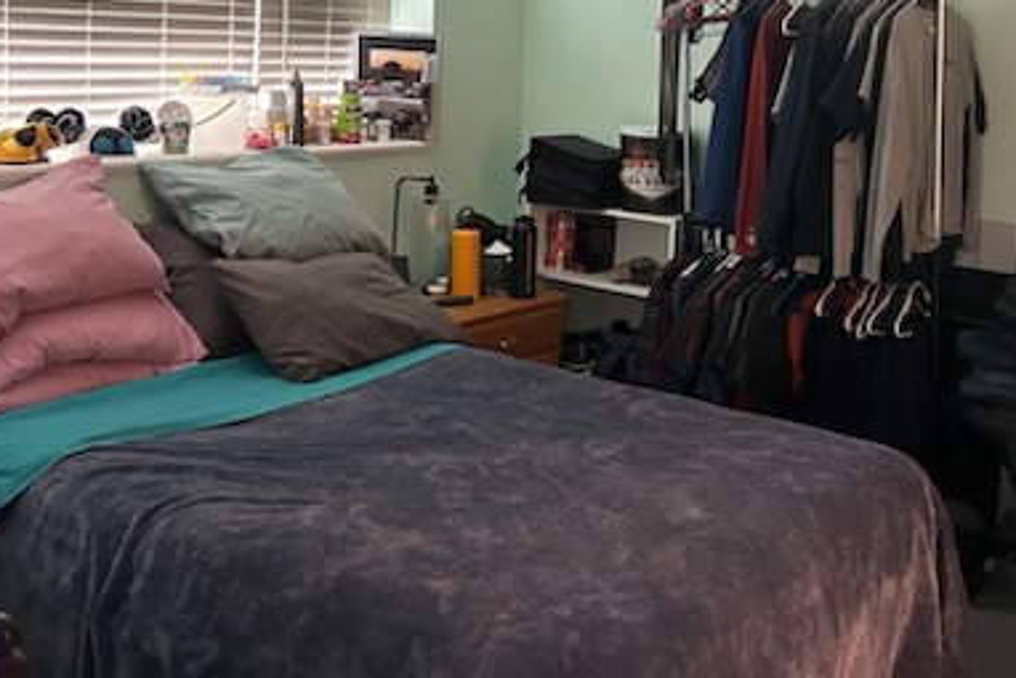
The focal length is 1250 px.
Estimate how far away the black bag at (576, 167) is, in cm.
442.2
